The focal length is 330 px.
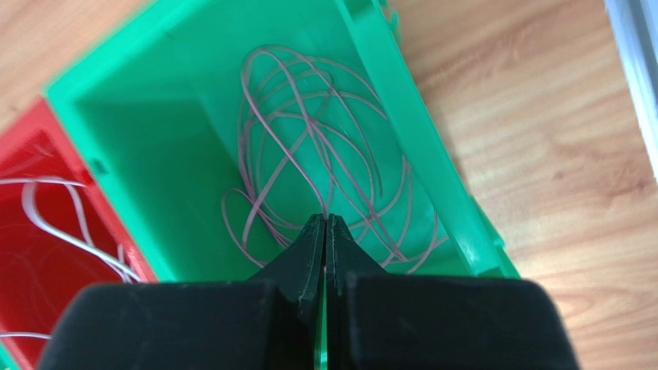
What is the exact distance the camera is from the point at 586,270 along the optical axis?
166 millimetres

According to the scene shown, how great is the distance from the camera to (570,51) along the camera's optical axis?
0.14 metres

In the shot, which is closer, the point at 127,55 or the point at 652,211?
the point at 127,55

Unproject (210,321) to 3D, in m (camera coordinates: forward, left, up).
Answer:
(0.032, 0.011, -0.013)

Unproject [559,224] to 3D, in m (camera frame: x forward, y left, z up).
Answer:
(0.164, -0.117, -0.020)

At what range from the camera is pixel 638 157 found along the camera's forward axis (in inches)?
5.82

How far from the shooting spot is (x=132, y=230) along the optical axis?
129mm

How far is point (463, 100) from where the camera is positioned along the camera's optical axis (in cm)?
16.0

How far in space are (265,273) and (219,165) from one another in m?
0.11

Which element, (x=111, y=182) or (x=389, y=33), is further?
(x=111, y=182)

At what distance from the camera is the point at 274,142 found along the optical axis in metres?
0.19

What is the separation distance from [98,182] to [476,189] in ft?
0.56

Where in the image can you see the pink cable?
(240, 146)

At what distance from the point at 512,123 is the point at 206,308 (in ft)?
0.55

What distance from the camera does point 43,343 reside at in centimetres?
18.1

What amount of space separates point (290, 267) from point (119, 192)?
8.3cm

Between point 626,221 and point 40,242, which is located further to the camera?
point 40,242

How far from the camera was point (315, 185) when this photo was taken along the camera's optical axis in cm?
18.9
